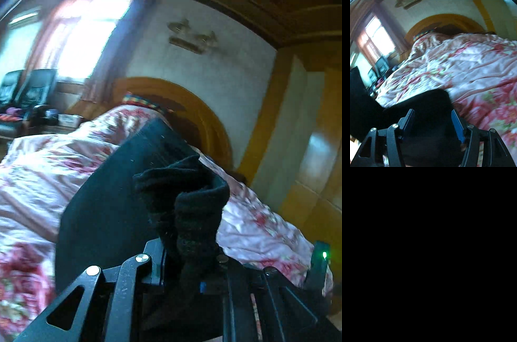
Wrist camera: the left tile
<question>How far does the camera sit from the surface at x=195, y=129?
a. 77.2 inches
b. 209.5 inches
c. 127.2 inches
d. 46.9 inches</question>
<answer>a</answer>
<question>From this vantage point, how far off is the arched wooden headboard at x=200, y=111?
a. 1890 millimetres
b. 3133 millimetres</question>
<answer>a</answer>
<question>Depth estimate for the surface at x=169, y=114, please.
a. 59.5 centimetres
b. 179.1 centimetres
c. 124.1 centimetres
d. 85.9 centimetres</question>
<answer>b</answer>
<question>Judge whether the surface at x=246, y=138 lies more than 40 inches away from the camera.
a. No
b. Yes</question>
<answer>b</answer>
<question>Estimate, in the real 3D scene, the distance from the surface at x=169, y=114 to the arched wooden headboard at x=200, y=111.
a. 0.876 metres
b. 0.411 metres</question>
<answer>b</answer>
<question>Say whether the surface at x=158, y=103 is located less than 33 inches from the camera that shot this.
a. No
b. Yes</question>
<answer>a</answer>
